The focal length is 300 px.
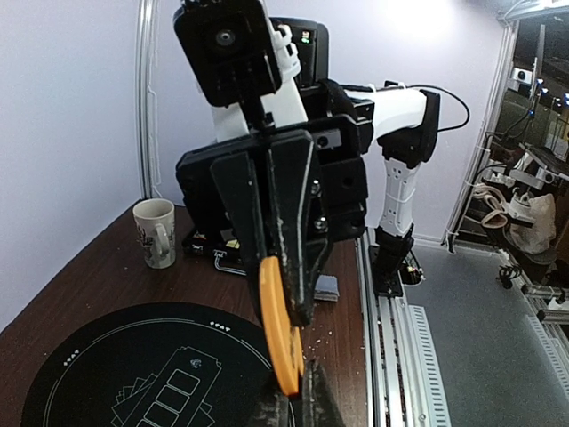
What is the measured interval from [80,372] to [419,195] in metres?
0.94

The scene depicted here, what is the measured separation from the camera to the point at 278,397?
0.230 ft

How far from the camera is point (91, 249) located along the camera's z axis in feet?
2.12

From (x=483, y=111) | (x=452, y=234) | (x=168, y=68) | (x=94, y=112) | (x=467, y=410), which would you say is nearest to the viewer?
(x=467, y=410)

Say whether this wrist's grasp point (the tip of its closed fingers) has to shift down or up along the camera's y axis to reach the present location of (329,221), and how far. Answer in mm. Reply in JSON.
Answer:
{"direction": "up", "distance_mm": 53}

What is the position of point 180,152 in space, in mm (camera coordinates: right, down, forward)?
(-360, -223, 892)

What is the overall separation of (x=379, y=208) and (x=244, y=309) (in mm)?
520

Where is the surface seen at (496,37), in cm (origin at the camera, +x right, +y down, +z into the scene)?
(55.4, -50.3, 57.7)

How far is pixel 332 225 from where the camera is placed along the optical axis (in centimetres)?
16.6

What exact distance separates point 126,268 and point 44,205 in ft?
0.80

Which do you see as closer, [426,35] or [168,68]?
[426,35]

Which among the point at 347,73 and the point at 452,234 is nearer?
the point at 347,73

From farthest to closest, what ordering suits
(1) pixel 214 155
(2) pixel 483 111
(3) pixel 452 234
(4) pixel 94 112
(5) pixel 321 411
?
1. (3) pixel 452 234
2. (2) pixel 483 111
3. (4) pixel 94 112
4. (1) pixel 214 155
5. (5) pixel 321 411

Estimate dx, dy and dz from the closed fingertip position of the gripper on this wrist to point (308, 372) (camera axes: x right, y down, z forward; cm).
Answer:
(0.4, -0.8, -1.2)

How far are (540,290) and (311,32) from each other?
94.7 centimetres

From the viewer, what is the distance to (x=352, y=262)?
2.468ft

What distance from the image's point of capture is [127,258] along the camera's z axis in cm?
64.4

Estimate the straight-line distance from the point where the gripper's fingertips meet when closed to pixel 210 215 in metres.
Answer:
0.10

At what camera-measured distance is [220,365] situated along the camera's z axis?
0.45 m

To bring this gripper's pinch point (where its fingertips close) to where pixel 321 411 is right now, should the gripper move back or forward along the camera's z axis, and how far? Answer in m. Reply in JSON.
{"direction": "back", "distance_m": 0.030}

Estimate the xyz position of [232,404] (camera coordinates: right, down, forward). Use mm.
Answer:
(-91, 274, 390)

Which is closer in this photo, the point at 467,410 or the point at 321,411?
the point at 321,411

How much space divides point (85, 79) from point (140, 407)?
70.4 centimetres

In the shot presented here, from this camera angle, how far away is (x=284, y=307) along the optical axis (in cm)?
8.8

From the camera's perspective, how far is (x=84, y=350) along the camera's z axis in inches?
16.03

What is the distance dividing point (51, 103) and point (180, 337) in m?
0.56

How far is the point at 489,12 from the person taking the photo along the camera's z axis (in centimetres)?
54.7
